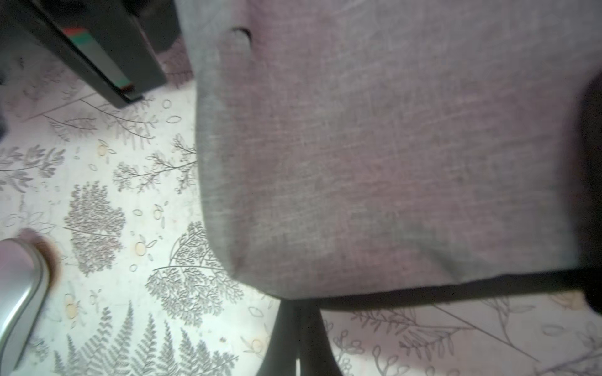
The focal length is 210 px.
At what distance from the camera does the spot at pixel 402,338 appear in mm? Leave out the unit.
102
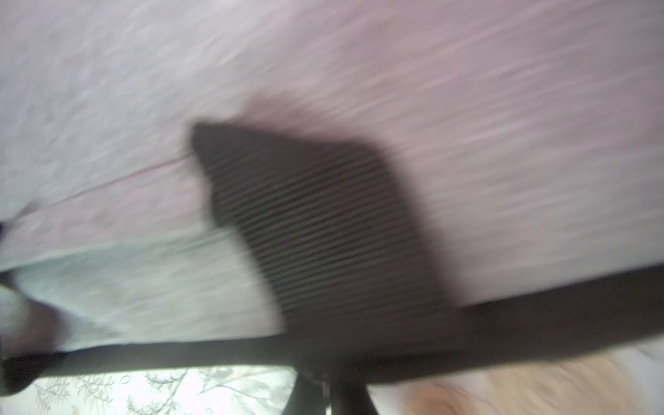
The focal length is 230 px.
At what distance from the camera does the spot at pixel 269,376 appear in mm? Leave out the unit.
119
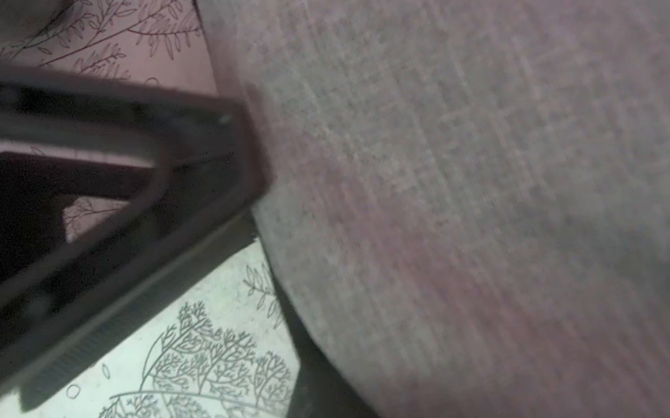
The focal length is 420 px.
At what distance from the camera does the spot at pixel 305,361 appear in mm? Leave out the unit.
88
